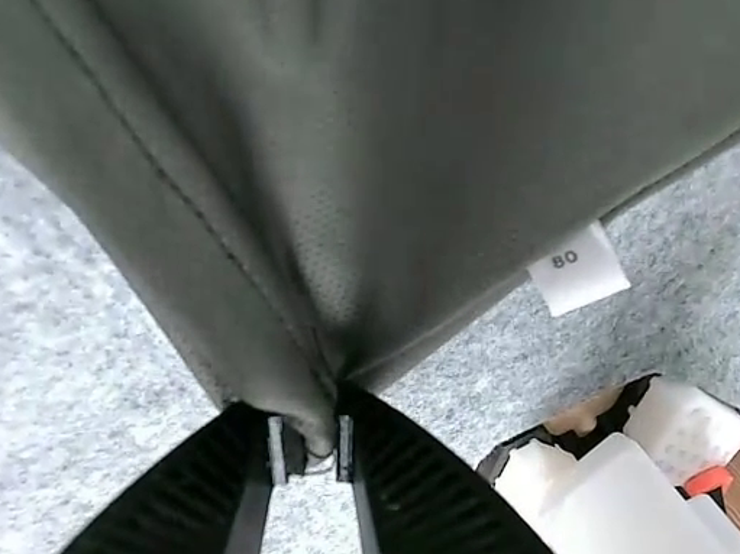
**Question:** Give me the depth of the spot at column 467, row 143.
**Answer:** 0.141 m

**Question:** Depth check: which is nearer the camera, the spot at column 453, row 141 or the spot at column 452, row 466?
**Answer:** the spot at column 452, row 466

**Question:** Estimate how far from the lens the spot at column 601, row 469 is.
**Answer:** 0.207 m

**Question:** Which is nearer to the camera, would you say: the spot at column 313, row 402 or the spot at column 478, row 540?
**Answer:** the spot at column 478, row 540

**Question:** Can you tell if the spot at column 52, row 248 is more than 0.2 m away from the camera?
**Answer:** no

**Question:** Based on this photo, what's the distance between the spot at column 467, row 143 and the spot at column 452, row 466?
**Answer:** 0.070 m

